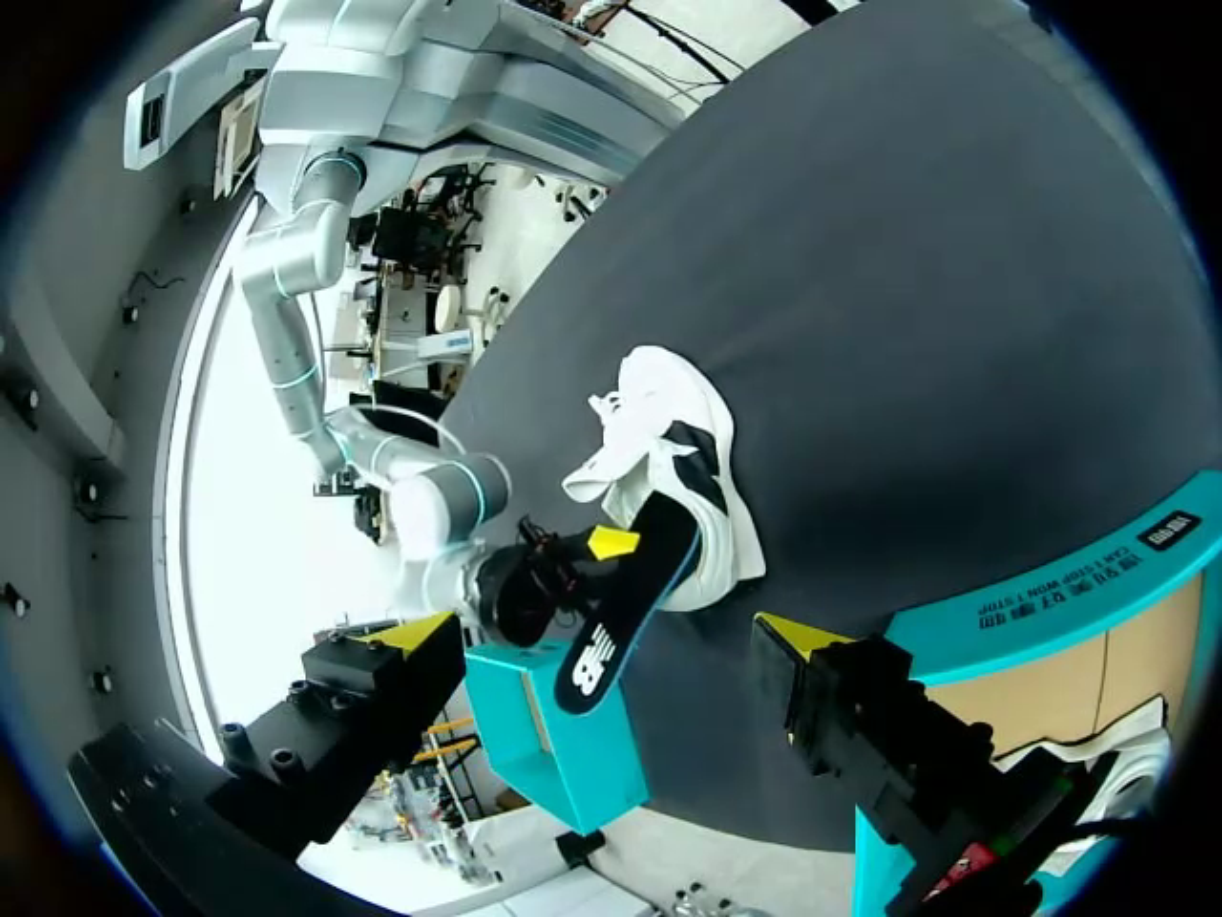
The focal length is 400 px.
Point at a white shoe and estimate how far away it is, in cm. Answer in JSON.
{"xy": [669, 425], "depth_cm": 39.3}
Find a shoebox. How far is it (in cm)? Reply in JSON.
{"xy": [575, 765], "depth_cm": 45.5}
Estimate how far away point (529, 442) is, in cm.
73.2
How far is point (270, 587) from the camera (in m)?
2.088
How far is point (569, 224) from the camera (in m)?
1.950
